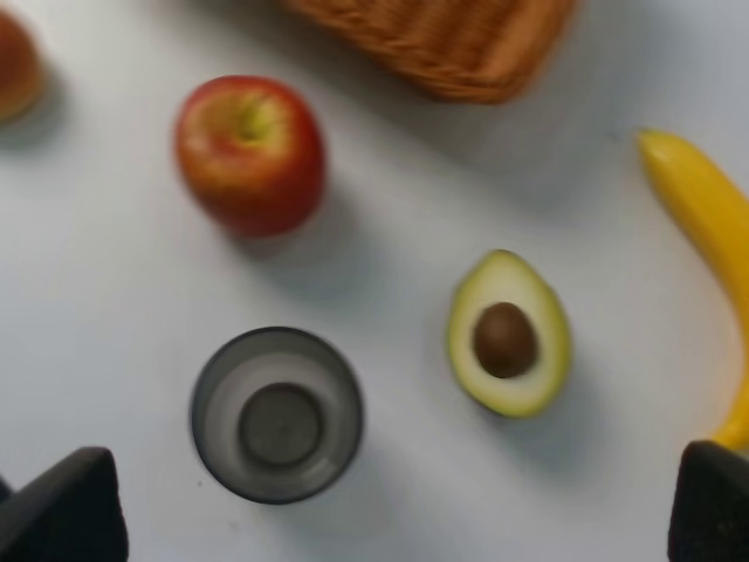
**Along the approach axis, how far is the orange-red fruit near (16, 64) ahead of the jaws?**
29.1 cm

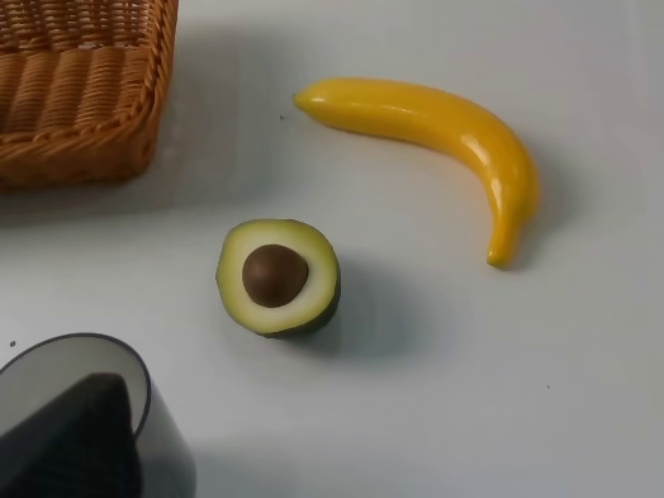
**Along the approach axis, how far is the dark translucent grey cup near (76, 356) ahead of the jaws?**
17.0 cm

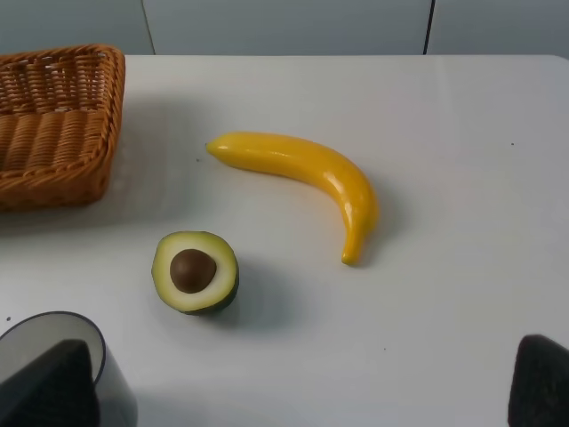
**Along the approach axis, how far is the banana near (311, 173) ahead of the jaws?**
37.5 cm

